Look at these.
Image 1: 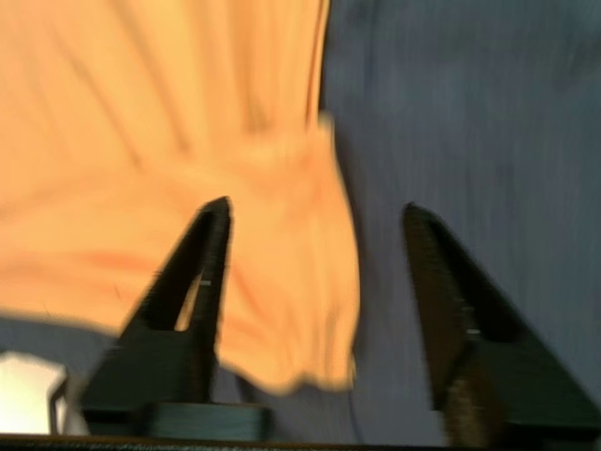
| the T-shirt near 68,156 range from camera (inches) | 10.0 |
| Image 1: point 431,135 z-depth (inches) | 7.6 |
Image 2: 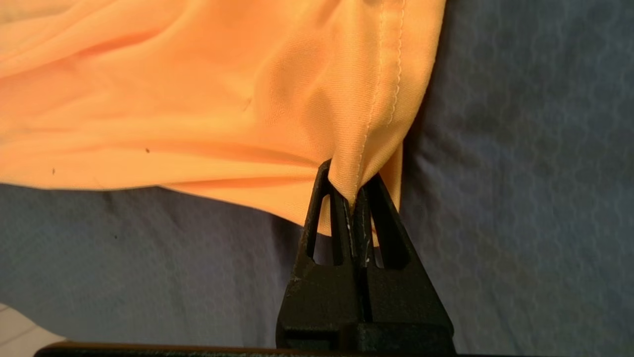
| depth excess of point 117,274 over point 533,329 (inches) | 4.6 |
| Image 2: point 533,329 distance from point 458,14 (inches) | 4.6 |
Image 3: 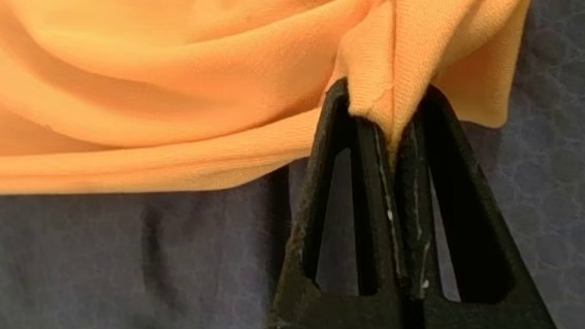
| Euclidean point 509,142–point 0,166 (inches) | 5.9 |
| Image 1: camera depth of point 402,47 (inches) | 7.7 |
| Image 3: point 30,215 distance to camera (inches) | 8.8 |
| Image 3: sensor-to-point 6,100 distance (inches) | 7.7 |
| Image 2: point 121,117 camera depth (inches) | 6.5 |
